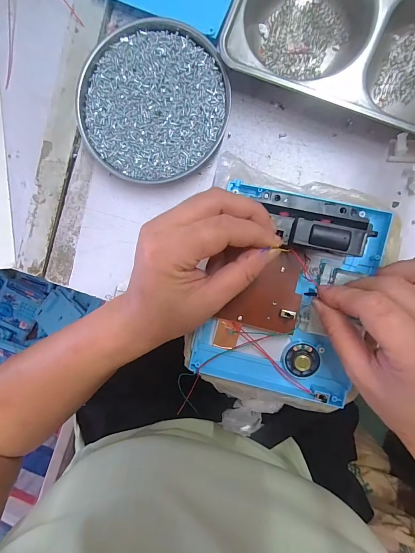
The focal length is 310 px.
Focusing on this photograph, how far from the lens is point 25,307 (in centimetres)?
97.8

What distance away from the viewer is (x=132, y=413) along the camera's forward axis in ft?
1.19

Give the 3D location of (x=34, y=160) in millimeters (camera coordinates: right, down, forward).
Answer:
(-172, -116, 309)

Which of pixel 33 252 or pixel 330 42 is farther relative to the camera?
pixel 33 252

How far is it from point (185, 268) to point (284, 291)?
0.335 feet

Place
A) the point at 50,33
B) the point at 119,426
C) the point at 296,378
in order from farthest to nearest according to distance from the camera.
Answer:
1. the point at 119,426
2. the point at 50,33
3. the point at 296,378

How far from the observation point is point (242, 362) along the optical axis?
26.9cm

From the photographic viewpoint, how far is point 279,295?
258 millimetres

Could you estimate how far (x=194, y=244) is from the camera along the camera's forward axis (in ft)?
0.60

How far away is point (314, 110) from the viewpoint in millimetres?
280

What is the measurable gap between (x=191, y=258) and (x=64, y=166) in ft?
0.66

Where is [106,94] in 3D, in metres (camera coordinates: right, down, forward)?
(-0.093, -0.166, 0.284)

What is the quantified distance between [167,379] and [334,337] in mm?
220

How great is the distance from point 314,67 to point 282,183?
0.365ft

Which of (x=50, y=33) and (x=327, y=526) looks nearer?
(x=327, y=526)

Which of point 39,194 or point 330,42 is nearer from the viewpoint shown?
point 330,42

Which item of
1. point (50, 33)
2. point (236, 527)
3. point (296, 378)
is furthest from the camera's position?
point (50, 33)

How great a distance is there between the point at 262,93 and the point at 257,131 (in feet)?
0.11

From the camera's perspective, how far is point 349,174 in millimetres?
283

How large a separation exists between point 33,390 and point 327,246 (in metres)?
0.25

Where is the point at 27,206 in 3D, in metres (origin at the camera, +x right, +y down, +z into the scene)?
(-0.182, -0.070, 0.312)

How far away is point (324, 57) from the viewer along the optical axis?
0.27m

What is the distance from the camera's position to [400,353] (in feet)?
0.56
